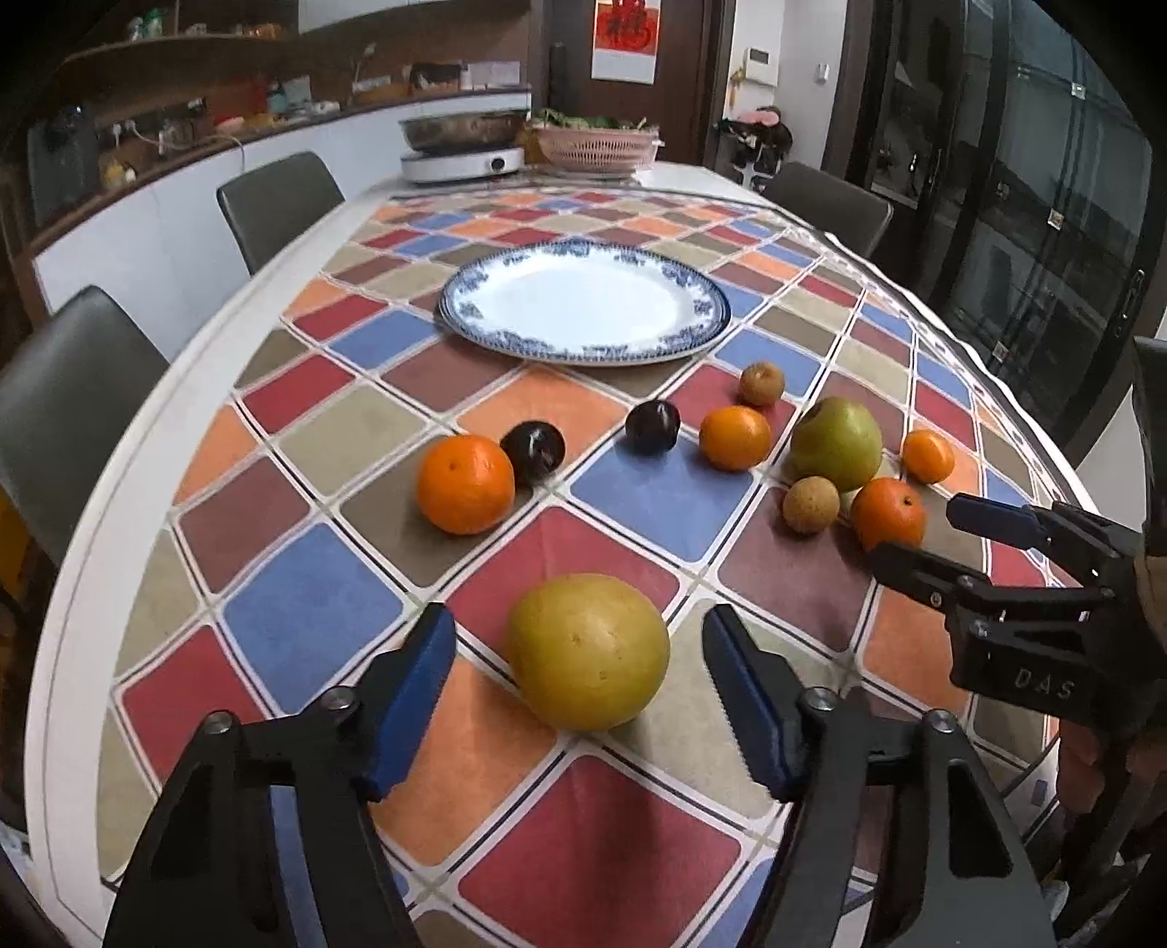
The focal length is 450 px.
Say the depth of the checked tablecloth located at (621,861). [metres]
0.105 metres
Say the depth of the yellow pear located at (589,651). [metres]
0.111 metres
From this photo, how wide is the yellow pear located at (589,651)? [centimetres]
4.5 centimetres
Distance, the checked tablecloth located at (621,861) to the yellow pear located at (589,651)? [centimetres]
7.5 centimetres
